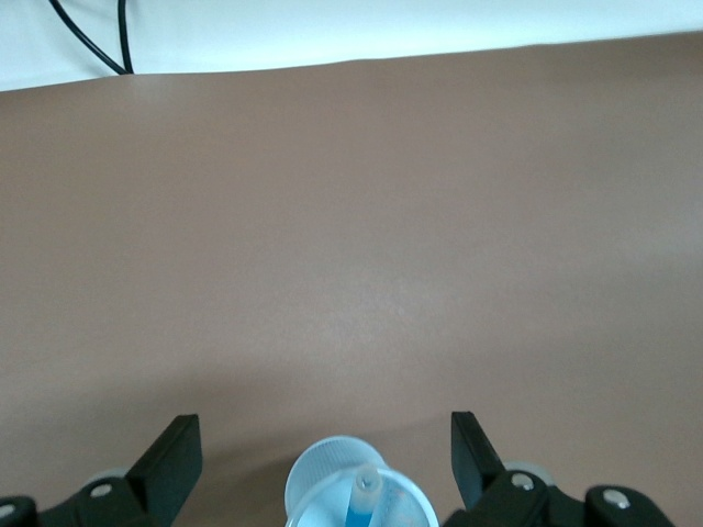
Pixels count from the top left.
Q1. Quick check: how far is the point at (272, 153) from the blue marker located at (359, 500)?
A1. 276 mm

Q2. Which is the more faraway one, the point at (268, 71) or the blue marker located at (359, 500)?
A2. the point at (268, 71)

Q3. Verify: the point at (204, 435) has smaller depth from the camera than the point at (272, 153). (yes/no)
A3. yes

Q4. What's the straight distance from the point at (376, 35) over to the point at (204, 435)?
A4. 381 mm

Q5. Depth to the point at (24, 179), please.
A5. 334 mm

